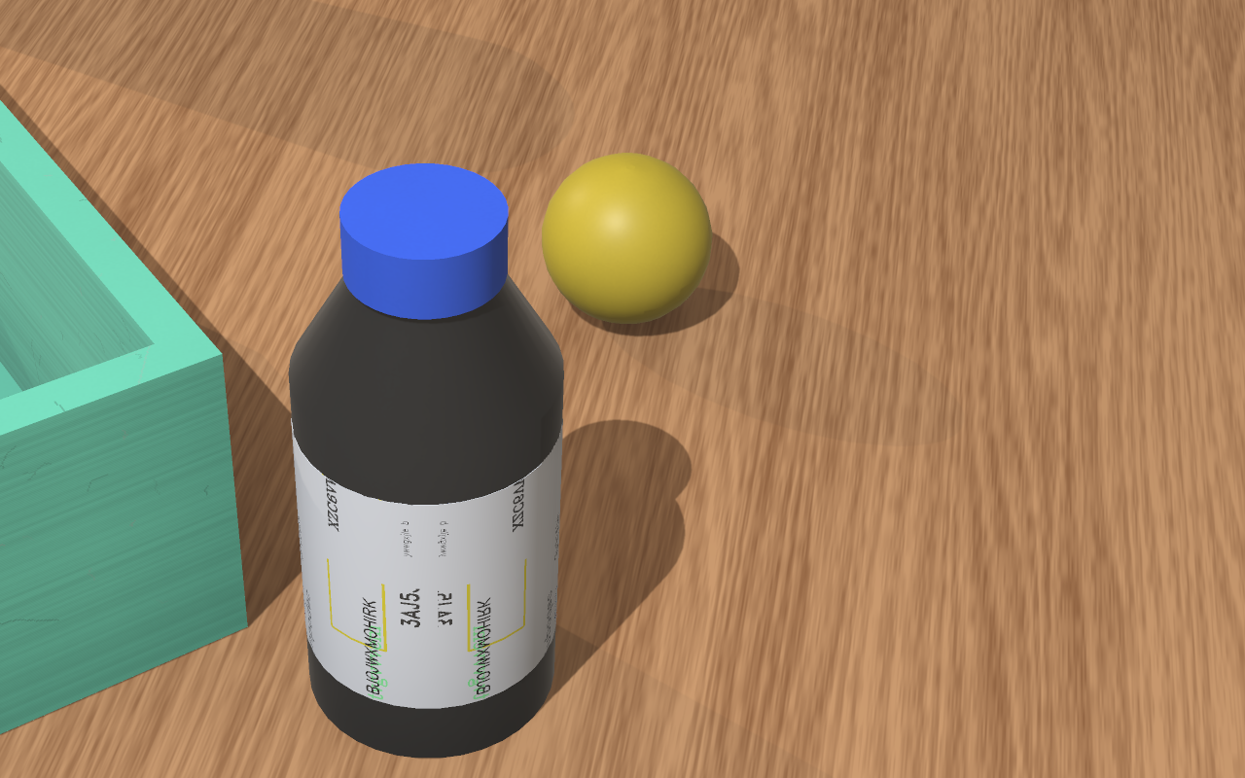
What's the distance between the bottle near (428, 473) and the ball near (626, 238)?
Answer:
Around 14.7 cm
What's the distance between the point at (340, 386) and the point at (438, 332)?
Answer:
Around 2.1 cm
What's the distance between the point at (163, 271) and the point at (53, 358)?
Answer:
Around 8.1 cm
What's the distance between the point at (484, 486) and the point at (0, 691)?
Answer:
Around 11.4 cm
Depth-wise, how much farther is the ball near (626, 238) than the point at (0, 691)?
Answer:
Around 9.1 cm
Now determine: the point at (53, 358) or the bottle near (428, 473), which is farther from the camera?
Answer:
The point at (53, 358)
Find the distance between the point at (484, 486) and the camera.
Answer:
Around 40.5 cm
